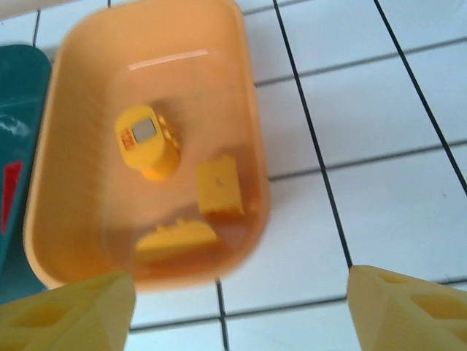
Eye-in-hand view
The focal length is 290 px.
1. Which lateral direction decreases the gripper's distance from the orange tray located at (174, 56)?
A. right B. left
B
2. gripper right or left of the dark teal tray located at (25, 67)?
A. right B. left
A
3. Would going 46 cm forward take the gripper's fingertips beyond the orange tray located at (174, 56)?
A. No B. Yes
B
